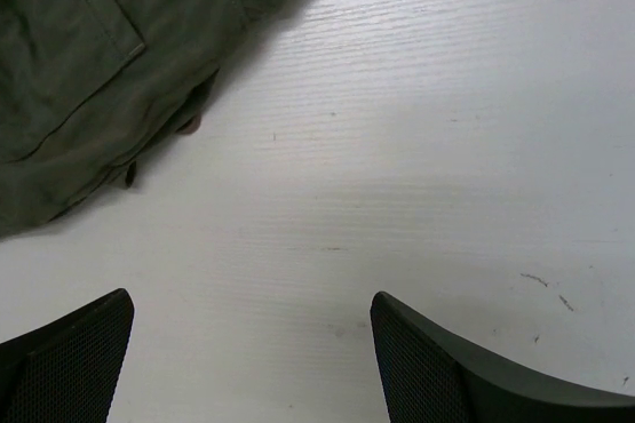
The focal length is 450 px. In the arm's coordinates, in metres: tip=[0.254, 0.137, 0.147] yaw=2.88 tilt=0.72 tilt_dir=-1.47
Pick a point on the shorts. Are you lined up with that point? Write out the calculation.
Shorts: at (28, 94)
Going straight down, the gripper lands at: (326, 228)
Offset right in the picture ≈ -0.186 m
Offset up in the picture ≈ 0.082 m
Picture right, in the arm's axes = (cos(yaw), sin(yaw)) = (cos(2.88), sin(2.88)) = (-0.966, 0.259)
Picture up, in the arm's axes = (-sin(yaw), cos(yaw)) = (-0.259, -0.966)
Move = offset right × picture right + offset up × picture up = -0.186 × (-0.966, 0.259) + 0.082 × (-0.259, -0.966) = (0.158, -0.127) m
Goal = tip + move = (0.254, 0.137) + (0.158, -0.127) = (0.412, 0.010) m
Distance to move = √(0.158² + (-0.127)²) = 0.203 m
Lined up (within 0.02 m)? 0.203 ≥ 0.02, so no
